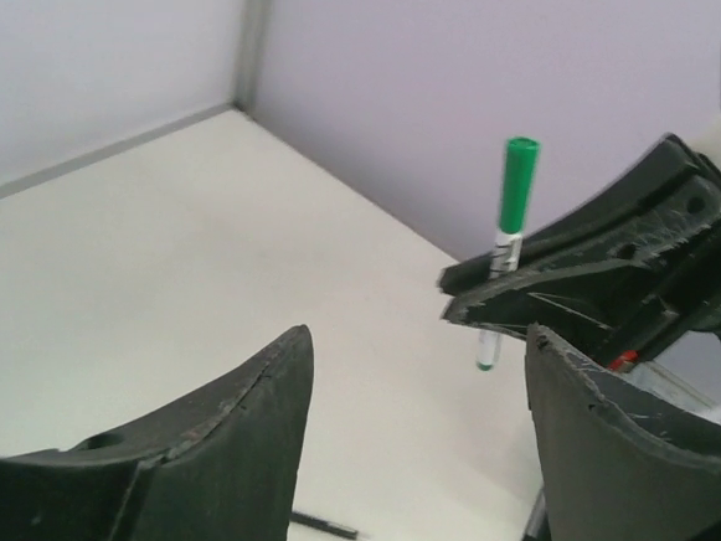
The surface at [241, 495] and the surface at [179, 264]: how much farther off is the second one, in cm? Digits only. 58.2
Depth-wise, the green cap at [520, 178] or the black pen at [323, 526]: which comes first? green cap
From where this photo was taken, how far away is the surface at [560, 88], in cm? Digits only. 66.0
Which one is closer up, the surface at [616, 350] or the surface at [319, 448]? surface at [616, 350]
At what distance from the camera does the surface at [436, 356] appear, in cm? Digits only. 68.1
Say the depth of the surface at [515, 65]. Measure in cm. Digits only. 67.8
